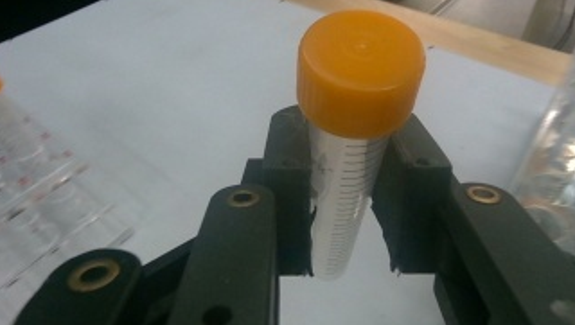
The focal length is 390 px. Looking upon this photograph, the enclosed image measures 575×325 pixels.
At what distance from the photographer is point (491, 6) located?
71.84 inches

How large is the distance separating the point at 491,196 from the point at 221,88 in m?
0.323

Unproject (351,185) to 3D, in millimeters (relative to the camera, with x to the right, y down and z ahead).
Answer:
(14, 5, 86)

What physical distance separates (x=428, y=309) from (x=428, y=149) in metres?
0.170

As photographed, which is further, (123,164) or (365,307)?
(123,164)

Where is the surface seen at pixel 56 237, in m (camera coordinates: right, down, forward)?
(-0.142, 0.046, 0.252)

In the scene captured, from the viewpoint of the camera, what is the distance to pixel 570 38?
1.485 metres

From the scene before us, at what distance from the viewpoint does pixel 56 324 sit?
0.171 feet

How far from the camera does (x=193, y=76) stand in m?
0.387

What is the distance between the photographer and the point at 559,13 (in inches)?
49.94

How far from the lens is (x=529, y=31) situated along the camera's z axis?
139.8 cm

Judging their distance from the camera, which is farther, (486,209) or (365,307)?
(365,307)

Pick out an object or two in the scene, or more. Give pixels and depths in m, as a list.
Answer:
- tube [351, 149]: 0.073 m

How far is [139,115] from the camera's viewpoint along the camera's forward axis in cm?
35.2

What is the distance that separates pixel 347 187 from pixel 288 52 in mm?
339

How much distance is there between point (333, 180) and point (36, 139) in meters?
0.209

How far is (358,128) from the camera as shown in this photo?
65 millimetres

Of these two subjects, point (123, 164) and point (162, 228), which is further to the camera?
point (123, 164)
